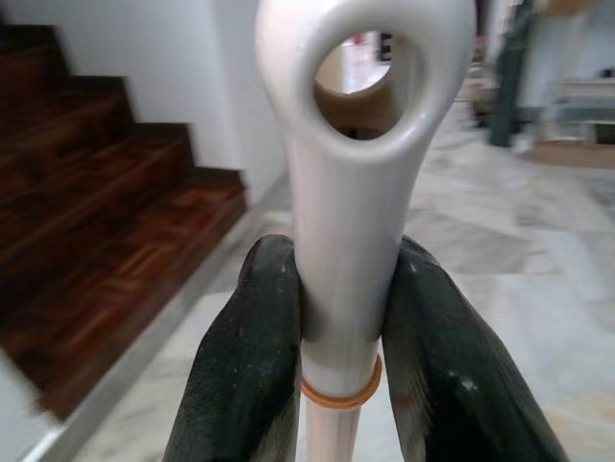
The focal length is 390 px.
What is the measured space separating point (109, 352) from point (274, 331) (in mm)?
968

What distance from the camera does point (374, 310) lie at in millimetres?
82

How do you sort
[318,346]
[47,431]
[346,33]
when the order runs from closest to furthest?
[346,33]
[318,346]
[47,431]

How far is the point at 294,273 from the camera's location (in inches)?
3.08

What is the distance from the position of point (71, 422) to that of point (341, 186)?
1000 millimetres

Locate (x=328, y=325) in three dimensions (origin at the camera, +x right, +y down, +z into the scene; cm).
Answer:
(0.3, 2.1, 8.4)

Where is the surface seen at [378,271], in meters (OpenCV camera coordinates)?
(0.012, 0.008, 0.074)

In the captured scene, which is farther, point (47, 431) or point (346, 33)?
point (47, 431)

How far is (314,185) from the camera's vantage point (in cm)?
6.3

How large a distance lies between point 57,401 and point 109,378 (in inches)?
4.33

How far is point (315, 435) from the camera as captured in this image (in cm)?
12.6

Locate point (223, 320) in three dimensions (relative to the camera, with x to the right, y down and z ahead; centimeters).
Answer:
(-1.5, 1.6, 6.7)

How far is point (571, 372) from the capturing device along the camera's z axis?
2.981ft

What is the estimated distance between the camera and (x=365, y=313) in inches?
3.19

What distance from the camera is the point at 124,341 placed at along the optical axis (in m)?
0.91

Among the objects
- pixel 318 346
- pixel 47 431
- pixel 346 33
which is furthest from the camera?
pixel 47 431

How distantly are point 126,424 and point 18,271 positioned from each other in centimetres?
43.3

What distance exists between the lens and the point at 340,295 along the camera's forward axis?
77 millimetres

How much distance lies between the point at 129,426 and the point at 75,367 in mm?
186

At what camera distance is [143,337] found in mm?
967

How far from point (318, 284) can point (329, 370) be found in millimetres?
30

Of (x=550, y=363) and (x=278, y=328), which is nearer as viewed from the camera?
(x=278, y=328)

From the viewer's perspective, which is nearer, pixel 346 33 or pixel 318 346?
pixel 346 33
